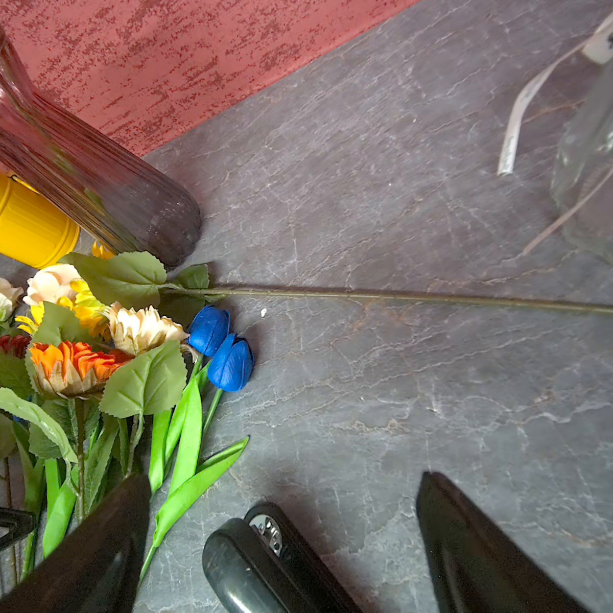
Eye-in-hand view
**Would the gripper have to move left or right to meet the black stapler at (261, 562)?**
Left

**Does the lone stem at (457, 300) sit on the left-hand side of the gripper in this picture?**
No

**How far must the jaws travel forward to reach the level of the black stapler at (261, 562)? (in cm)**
~4.5 cm

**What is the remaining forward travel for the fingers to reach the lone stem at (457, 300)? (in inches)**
~5.9 in

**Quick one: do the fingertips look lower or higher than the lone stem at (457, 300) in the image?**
Lower

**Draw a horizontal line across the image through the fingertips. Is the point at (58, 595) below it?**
Yes

